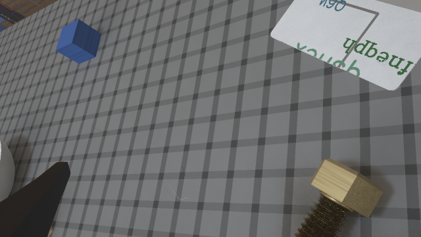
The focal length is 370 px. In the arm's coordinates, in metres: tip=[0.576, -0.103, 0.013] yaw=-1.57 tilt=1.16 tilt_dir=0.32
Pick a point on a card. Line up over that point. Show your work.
Card: pixel (357, 36)
Going straight down, the gripper lands at: (340, 215)
Error right in the image ~ 0.016 m
Error up in the image ~ 0.092 m
Image right, in the arm's axes = (cos(yaw), sin(yaw)) = (cos(-1.57), sin(-1.57)) = (0.001, -1.000)
Image up, in the arm's axes = (-sin(yaw), cos(yaw)) = (1.000, 0.001)
Move = error right * image right + error up * image up = 0.016 * (0.001, -1.000) + 0.092 * (1.000, 0.001) = (0.092, -0.016) m
New position = tip + move = (0.576, -0.103) + (0.092, -0.016) = (0.668, -0.119) m
Distance to move = sqrt(0.092**2 + (-0.016)**2) = 0.093 m
Already lined up (within 0.02 m)? 0.093 >= 0.02, so no
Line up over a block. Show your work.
Block: pixel (78, 41)
Going straight down, the gripper lands at: (340, 215)
Error right in the image ~ -0.216 m
Error up in the image ~ 0.179 m
Image right, in the arm's axes = (cos(yaw), sin(yaw)) = (cos(-1.57), sin(-1.57)) = (0.001, -1.000)
Image up, in the arm's axes = (-sin(yaw), cos(yaw)) = (1.000, 0.001)
Move = error right * image right + error up * image up = -0.216 * (0.001, -1.000) + 0.179 * (1.000, 0.001) = (0.179, 0.216) m
New position = tip + move = (0.576, -0.103) + (0.179, 0.216) = (0.755, 0.113) m
Distance to move = sqrt(0.179**2 + 0.216**2) = 0.281 m
Already lined up (within 0.02 m)? 0.281 >= 0.02, so no
